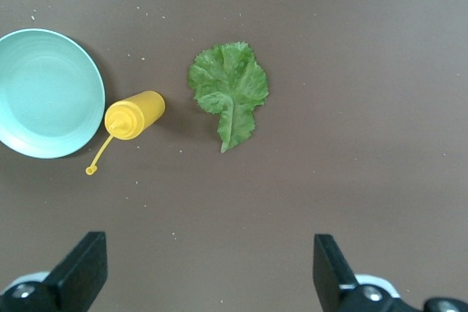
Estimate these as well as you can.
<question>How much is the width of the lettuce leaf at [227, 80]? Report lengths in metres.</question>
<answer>Approximately 0.109 m.</answer>
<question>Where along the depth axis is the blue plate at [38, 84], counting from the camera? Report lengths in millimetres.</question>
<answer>Approximately 551 mm.</answer>
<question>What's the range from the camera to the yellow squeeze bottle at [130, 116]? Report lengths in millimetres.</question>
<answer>Approximately 409 mm.</answer>
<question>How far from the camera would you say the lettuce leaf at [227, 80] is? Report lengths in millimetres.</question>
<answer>Approximately 544 mm.</answer>
